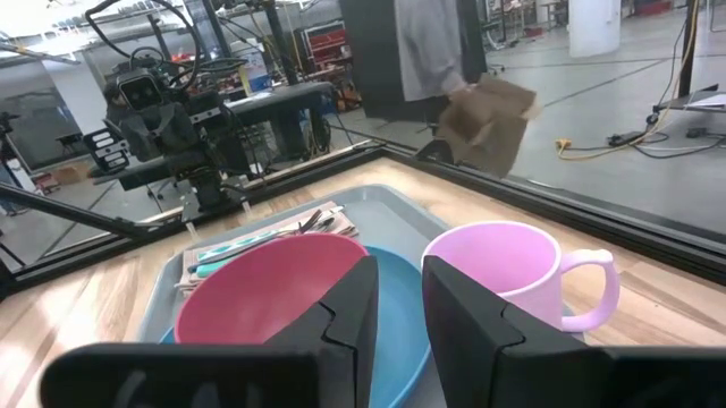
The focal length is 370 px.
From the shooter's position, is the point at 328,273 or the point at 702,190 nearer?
the point at 328,273

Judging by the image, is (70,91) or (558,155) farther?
(70,91)

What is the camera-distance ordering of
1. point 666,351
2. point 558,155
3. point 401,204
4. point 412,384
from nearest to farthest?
1. point 666,351
2. point 412,384
3. point 401,204
4. point 558,155

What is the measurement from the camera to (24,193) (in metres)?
0.575

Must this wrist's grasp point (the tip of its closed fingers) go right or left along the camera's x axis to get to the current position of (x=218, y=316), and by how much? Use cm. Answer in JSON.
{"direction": "left", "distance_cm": 13.6}

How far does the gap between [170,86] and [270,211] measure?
257 mm

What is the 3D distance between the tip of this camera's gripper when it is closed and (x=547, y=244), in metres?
0.168

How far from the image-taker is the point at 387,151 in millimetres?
800

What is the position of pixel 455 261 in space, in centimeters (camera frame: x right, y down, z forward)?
(6.9, 4.1, 27.8)

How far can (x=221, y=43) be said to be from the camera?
0.986 meters

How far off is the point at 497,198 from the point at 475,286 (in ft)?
1.488

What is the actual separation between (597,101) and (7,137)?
609.4 centimetres

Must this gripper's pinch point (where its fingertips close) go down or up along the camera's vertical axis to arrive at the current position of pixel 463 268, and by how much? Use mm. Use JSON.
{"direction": "down", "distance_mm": 29}

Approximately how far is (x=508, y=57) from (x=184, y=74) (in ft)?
19.936

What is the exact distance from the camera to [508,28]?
219.25 inches

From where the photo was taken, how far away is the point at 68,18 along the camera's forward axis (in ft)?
12.725

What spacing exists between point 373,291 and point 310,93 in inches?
50.20

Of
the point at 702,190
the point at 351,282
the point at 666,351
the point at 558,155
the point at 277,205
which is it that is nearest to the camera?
the point at 666,351

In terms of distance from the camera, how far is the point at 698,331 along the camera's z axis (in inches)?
10.12

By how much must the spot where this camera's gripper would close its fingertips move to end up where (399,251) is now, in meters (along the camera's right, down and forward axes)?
(0.032, 0.035, 0.332)

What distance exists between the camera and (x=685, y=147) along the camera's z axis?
241.6cm

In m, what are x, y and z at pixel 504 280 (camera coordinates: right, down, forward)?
(0.106, 0.056, 0.276)

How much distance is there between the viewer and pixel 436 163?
0.659m

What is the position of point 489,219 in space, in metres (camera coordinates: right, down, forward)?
(0.159, 0.016, 0.465)

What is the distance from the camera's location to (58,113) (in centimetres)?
392.1

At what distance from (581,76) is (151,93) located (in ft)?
17.522

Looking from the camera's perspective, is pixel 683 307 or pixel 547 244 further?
pixel 683 307
